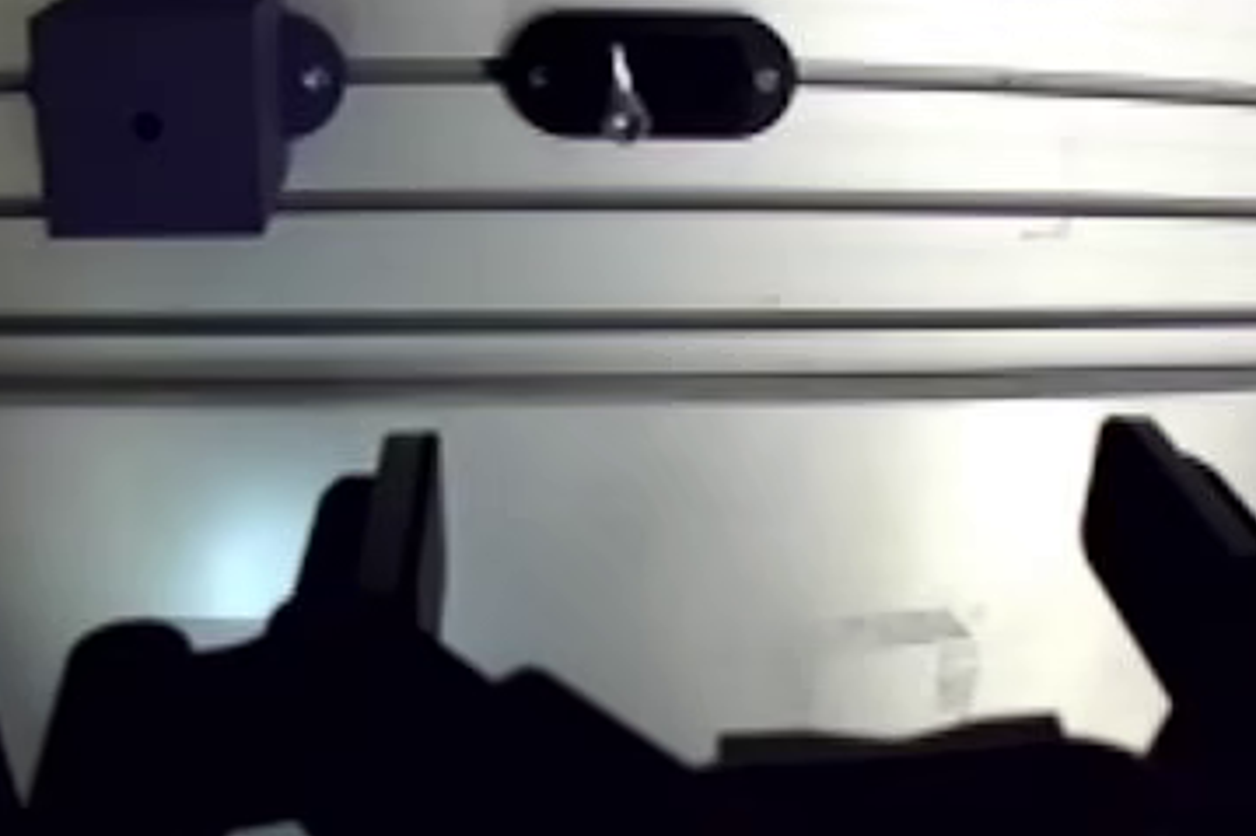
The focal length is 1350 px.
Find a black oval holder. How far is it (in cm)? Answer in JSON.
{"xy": [652, 75], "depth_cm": 47.3}
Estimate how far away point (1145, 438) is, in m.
0.155
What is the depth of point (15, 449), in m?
0.522
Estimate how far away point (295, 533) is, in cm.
54.5
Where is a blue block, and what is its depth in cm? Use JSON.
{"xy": [159, 106], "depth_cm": 41.4}
